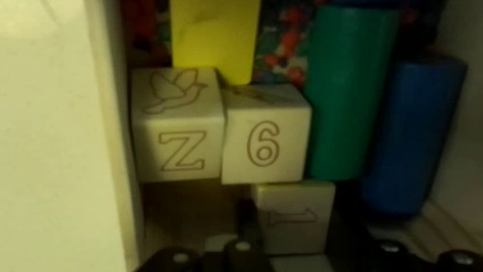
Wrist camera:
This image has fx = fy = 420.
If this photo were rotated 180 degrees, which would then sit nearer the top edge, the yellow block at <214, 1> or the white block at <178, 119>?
The white block.

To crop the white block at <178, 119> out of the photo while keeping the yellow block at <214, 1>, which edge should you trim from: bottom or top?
Bottom.

